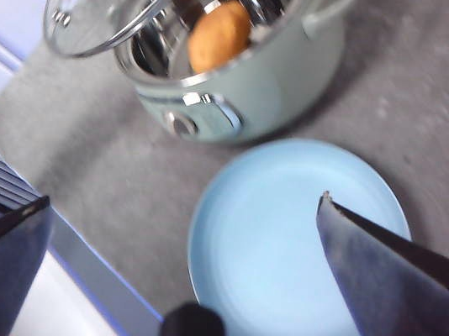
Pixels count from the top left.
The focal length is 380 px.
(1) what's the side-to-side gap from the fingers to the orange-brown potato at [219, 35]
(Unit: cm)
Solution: right 3.7
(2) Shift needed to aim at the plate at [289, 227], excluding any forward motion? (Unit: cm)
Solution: right 10.1, then down 14.7
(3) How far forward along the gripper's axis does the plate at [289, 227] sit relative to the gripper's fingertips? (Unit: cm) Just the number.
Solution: 19.6
